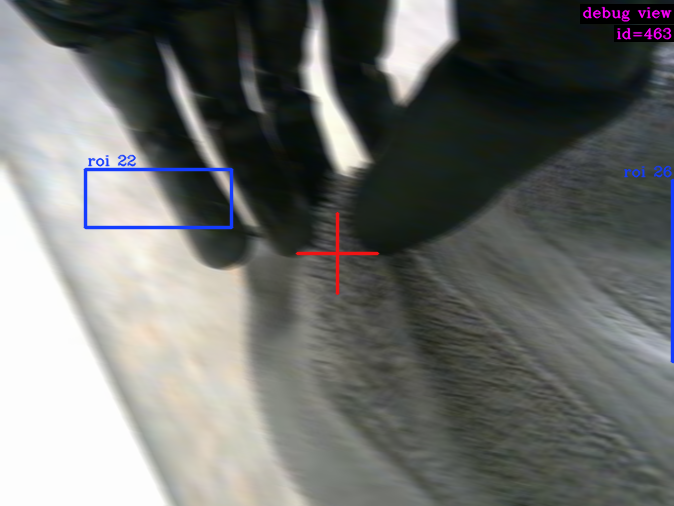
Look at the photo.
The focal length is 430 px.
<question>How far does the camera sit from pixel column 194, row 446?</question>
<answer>537 mm</answer>
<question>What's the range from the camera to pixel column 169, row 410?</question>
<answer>556 mm</answer>
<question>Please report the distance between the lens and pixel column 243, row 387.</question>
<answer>550 mm</answer>
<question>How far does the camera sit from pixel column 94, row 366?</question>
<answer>583 mm</answer>
